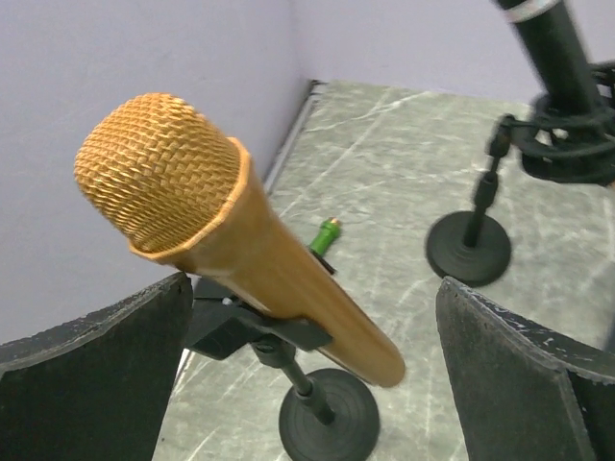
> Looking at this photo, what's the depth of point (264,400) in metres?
0.482
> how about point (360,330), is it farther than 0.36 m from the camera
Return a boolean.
false
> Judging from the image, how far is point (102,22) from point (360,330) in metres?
0.336
